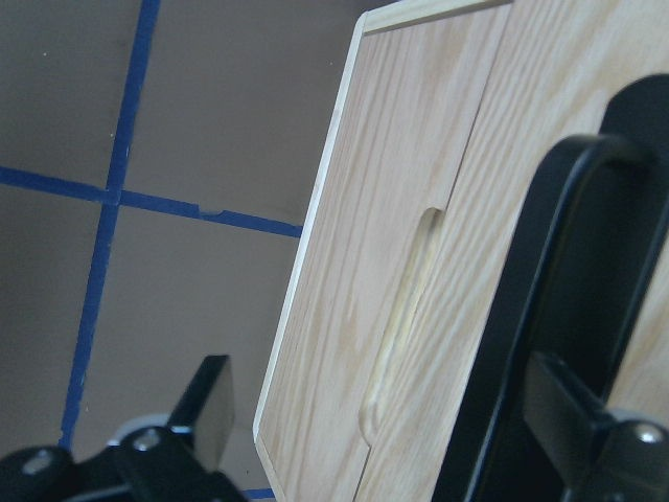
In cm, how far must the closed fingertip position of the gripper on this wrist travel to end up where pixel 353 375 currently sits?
11.0

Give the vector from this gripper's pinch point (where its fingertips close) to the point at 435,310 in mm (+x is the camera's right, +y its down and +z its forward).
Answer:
(29, -12, 54)

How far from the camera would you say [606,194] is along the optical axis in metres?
0.132

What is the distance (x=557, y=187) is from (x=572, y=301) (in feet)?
0.107

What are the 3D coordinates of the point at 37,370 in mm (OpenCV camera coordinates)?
(-203, 80, 323)

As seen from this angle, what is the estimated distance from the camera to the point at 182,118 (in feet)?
1.025

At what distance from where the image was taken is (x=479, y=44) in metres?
0.213

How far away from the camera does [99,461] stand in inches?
3.97

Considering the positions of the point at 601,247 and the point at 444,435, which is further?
the point at 444,435

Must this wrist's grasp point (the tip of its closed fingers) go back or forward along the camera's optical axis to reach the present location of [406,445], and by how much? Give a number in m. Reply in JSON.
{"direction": "forward", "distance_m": 0.058}

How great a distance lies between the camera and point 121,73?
29.2 centimetres

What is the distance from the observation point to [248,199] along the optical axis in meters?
0.344

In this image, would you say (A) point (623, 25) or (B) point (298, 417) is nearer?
(A) point (623, 25)

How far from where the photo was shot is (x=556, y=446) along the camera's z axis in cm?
12.2

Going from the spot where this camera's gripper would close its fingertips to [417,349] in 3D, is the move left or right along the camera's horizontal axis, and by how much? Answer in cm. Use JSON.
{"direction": "right", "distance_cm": 2.2}

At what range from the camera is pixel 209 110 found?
317mm

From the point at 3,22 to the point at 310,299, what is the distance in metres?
0.236

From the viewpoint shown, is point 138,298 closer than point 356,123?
No

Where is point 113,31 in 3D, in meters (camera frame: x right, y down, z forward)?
(-0.134, -0.127, 0.284)

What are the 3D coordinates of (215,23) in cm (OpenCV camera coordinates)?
(-7.9, -14.1, 30.4)

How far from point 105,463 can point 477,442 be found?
0.099 m

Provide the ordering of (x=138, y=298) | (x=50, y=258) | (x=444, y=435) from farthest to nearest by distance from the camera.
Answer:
(x=138, y=298) > (x=50, y=258) > (x=444, y=435)

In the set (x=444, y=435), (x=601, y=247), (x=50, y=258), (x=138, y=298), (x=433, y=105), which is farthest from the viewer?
(x=138, y=298)

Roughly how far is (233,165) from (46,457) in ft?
0.851

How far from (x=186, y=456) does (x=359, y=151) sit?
23.6 centimetres

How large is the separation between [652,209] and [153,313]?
306 millimetres

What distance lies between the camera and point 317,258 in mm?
334
